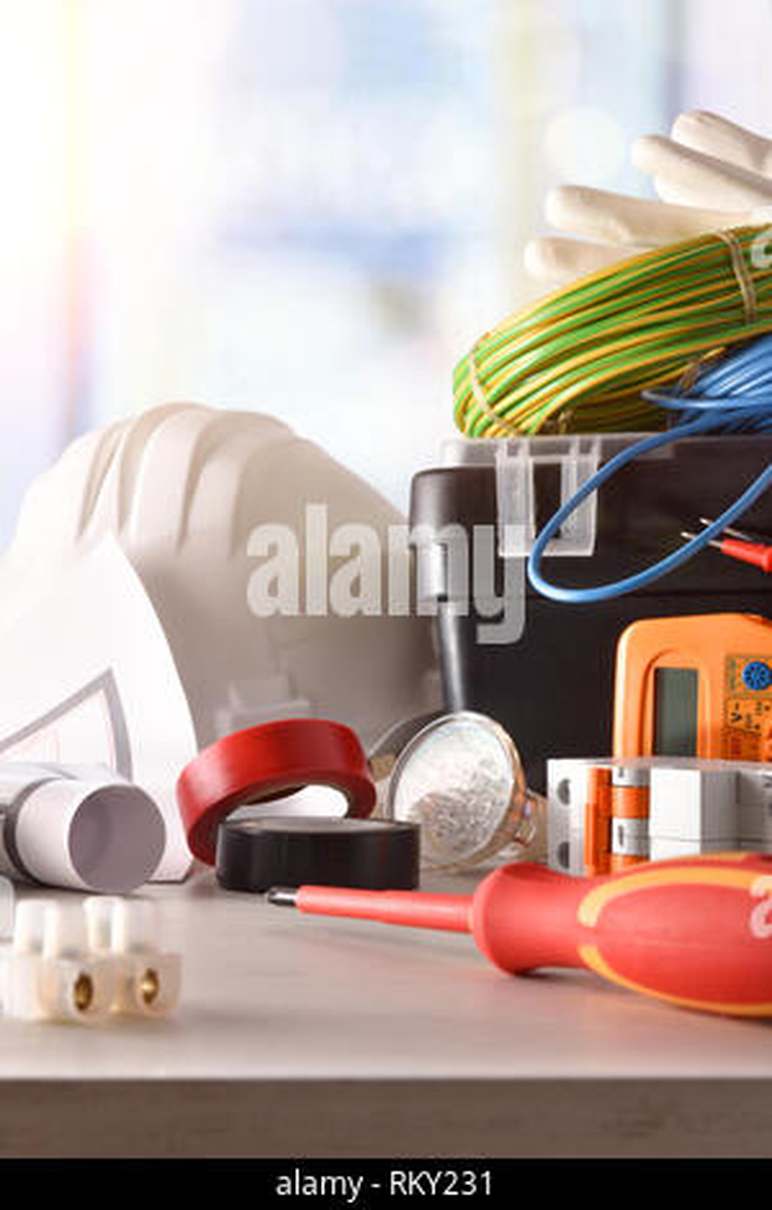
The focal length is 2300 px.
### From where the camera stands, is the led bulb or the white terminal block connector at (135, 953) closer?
Looks like the white terminal block connector.

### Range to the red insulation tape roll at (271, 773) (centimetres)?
The camera is 75.7 cm from the red insulation tape roll at (271, 773).

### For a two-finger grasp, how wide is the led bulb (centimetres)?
Looks like 5.0 cm.

